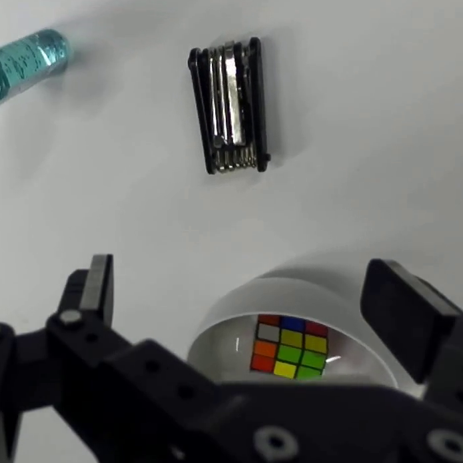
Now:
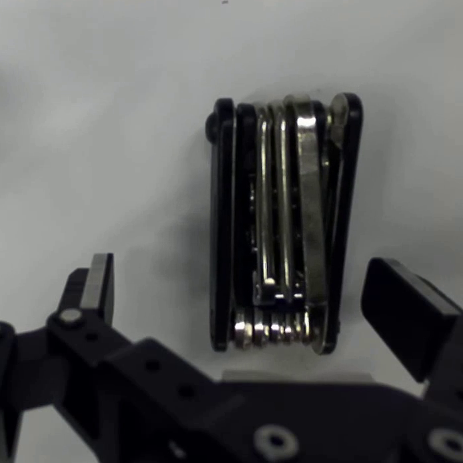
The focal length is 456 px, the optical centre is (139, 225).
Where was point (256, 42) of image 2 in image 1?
[213, 13]
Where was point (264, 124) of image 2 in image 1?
[211, 61]
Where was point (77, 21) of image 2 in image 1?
[126, 16]
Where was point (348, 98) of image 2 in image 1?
[251, 40]
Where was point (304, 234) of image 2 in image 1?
[231, 113]
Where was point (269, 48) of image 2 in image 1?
[220, 15]
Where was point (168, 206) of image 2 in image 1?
[183, 103]
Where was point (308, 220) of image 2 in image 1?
[232, 106]
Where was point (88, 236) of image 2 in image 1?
[146, 123]
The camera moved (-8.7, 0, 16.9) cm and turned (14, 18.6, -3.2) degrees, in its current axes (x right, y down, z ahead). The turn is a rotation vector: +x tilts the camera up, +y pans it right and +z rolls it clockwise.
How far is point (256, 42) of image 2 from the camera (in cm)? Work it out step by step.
In image 1: (213, 13)
Lens distortion: small
With the camera's turn undone = (213, 13) rotated by (-14, -18.6, 3.2) degrees = (71, 138)
Shift in x = 71 - 256 = -185 px
Pixels from centre = 71 - 139 = -68 px
Depth = (focal length · move right - pixels from centre · move ahead) / shift = (456 · (-8.7) - (-68) · 16.9) / (-185) = (-3967.2 - (-1149.2)) / (-185) = -2818 / (-185) = 15.2 cm
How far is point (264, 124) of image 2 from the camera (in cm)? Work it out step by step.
In image 1: (211, 61)
Lens distortion: small
With the camera's turn undone = (211, 61) rotated by (-14, -18.6, 3.2) degrees = (67, 180)
Shift in x = 67 - 264 = -197 px
Pixels from centre = 67 - 139 = -72 px
Depth = (focal length · move right - pixels from centre · move ahead) / shift = (456 · (-8.7) - (-72) · 16.9) / (-197) = (-3967.2 - (-1216.8)) / (-197) = -2750.4 / (-197) = 14.0 cm
